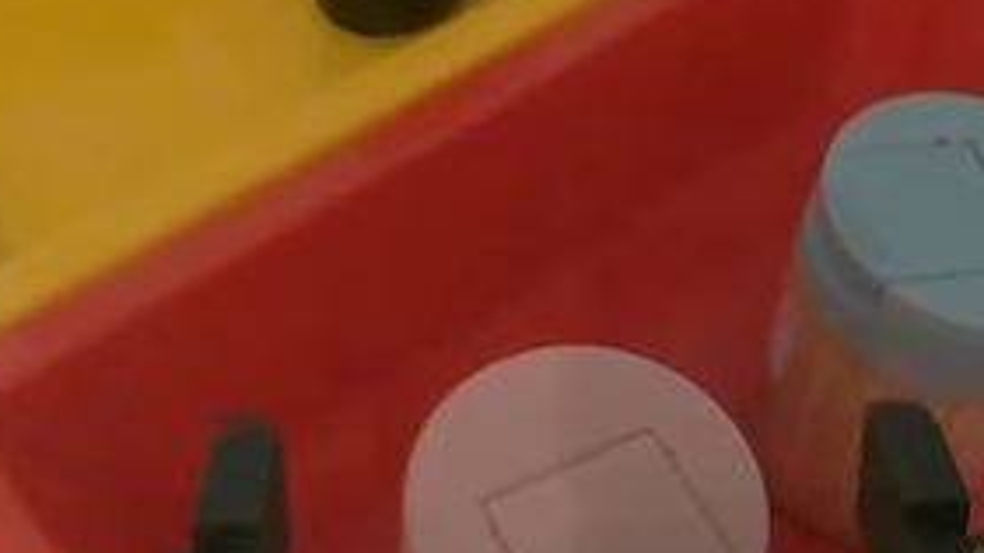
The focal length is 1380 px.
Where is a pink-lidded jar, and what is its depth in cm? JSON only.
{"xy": [583, 540], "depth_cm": 18.5}
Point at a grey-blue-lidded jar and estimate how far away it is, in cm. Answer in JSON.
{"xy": [950, 236], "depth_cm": 22.2}
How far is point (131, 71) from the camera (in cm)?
35.0
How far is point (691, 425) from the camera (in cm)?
19.8
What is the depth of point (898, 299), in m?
0.216
